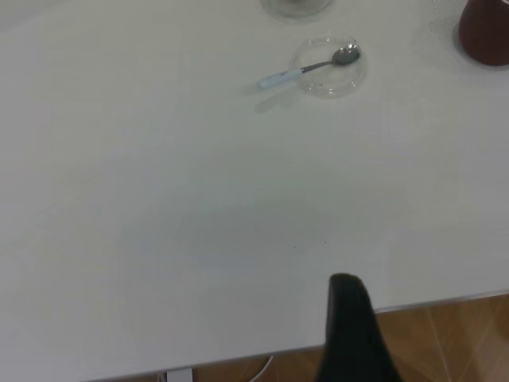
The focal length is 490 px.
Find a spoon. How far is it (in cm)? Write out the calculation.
Location: (345, 56)
Edge pixels: (261, 88), (359, 50)
Size in the image = sqrt((359 - 261)^2 + (88 - 50)^2) = 105 px
Physical size ≈ 12.8 cm
Distance from the camera = focal length * physical size / size in the image = 490 * 12.8 / 105 = 59.7 cm
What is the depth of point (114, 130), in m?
0.554
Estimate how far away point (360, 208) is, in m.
0.499
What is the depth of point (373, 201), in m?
0.501
